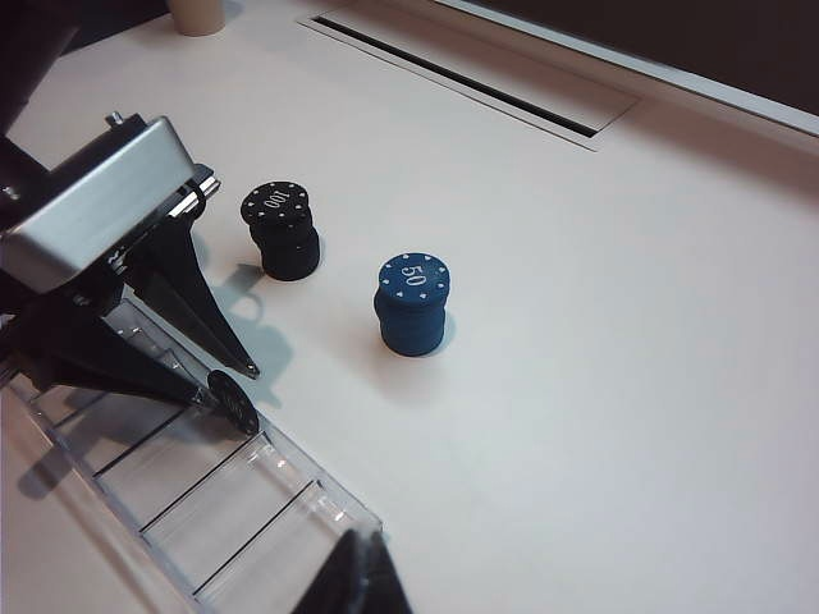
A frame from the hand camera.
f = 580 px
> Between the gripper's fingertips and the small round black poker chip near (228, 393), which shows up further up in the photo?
The small round black poker chip near (228, 393).
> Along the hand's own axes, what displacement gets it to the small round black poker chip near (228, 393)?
Left: 89 millimeters, down: 108 millimeters, forward: 161 millimeters.
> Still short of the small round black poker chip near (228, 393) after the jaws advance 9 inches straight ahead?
No.
